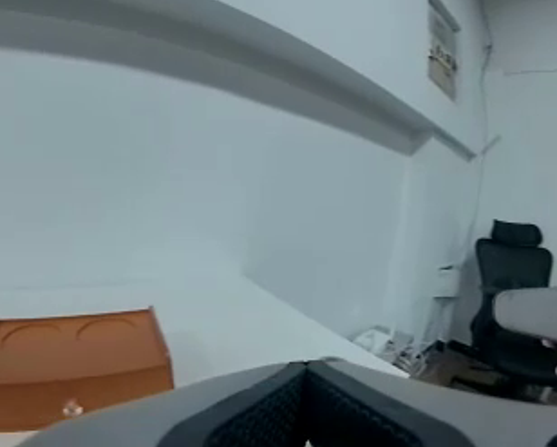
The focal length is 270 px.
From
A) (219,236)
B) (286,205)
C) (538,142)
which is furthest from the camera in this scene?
(538,142)

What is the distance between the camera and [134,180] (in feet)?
2.240

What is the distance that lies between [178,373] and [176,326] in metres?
0.149

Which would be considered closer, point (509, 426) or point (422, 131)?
point (509, 426)

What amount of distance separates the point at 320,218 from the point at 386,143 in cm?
53.9

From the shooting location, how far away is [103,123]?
0.619 m

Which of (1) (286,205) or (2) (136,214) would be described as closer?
(2) (136,214)

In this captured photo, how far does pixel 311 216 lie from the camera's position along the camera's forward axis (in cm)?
104.0

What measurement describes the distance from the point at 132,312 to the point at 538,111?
7.593ft

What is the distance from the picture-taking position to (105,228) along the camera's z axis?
0.658m

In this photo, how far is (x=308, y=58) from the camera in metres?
0.815

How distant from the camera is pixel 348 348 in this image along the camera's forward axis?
0.490 m

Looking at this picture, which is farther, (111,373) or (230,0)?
(230,0)

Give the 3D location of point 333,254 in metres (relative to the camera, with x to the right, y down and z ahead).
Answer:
(0.234, 0.131, 1.139)

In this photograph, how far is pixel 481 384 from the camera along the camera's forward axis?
1.190m

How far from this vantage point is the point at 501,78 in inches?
57.78

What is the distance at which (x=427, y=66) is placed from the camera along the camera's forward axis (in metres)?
1.109

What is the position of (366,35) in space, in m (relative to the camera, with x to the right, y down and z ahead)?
(0.307, -0.693, 0.854)

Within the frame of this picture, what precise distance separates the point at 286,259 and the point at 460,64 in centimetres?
160.6

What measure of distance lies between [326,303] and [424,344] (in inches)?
41.74

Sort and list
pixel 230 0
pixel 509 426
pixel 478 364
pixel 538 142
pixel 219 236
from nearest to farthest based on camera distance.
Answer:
1. pixel 509 426
2. pixel 230 0
3. pixel 219 236
4. pixel 538 142
5. pixel 478 364

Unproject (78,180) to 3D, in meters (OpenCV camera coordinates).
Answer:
(-0.498, -0.109, 0.605)

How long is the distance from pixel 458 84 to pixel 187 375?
1.895 m
